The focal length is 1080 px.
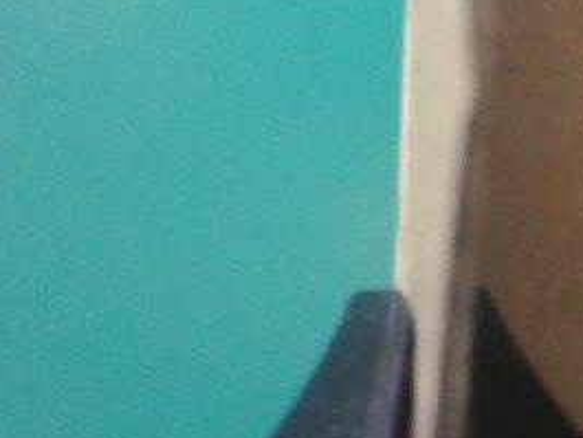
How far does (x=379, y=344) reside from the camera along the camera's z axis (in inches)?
4.04

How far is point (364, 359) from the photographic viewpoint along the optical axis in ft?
0.328

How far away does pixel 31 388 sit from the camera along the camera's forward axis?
43.1 cm

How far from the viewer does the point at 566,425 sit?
0.088 meters
